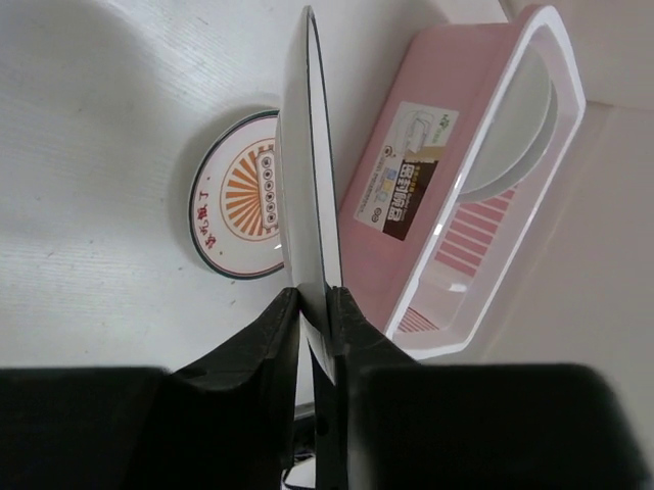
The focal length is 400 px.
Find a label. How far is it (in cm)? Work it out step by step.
Pixel: (412, 152)
Endpoints: (378, 230), (430, 107)
Size in the image = √((430 − 378)² + (230 − 107)²) = 134 px
Actual size ≈ 14.9 cm
Depth = focal length × actual size / size in the image = 400 × 14.9 / 134 = 44.5 cm
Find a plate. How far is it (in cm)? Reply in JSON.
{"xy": [232, 206], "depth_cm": 39.5}
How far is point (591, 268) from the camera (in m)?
0.772
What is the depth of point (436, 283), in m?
0.677
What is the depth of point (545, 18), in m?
0.385
